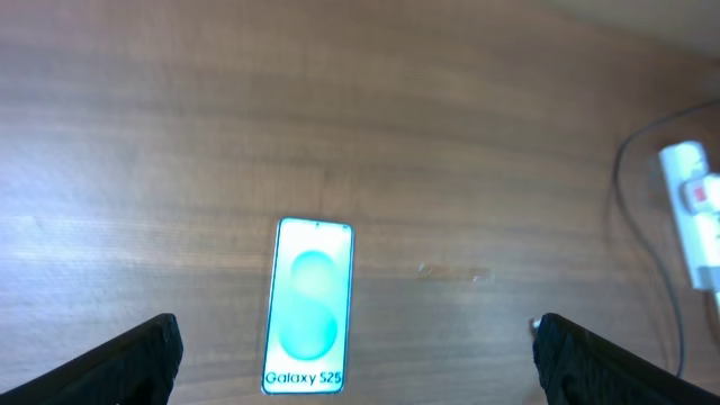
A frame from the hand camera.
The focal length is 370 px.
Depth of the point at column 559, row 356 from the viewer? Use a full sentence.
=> The point at column 559, row 356 has a depth from the camera of 0.085 m.
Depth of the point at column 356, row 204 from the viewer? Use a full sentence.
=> The point at column 356, row 204 has a depth from the camera of 0.361 m.
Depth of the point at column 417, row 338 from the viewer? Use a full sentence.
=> The point at column 417, row 338 has a depth from the camera of 0.350 m.
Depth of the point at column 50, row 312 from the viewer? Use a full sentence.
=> The point at column 50, row 312 has a depth from the camera of 0.264 m.
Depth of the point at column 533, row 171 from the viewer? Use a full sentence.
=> The point at column 533, row 171 has a depth from the camera of 0.445 m.
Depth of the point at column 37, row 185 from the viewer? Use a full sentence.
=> The point at column 37, row 185 has a depth from the camera of 0.279 m.
